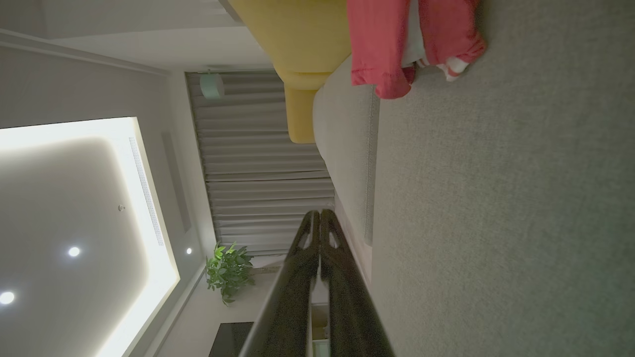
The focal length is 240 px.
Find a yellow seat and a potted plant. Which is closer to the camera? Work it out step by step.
Yellow seat: at (297, 34), depth ~ 65.4 cm
Potted plant: at (228, 269), depth ~ 332.0 cm
Depths: 65.4 < 332.0
Closer: yellow seat
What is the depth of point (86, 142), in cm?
216.6
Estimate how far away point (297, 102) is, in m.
2.65
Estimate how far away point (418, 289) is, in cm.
23.3
